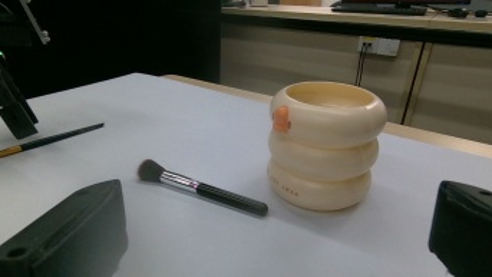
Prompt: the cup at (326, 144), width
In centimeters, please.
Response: I'd estimate 9.5 cm.

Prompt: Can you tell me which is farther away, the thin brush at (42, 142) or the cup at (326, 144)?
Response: The thin brush, by depth.

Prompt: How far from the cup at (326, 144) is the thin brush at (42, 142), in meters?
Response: Straight line: 0.360 m.

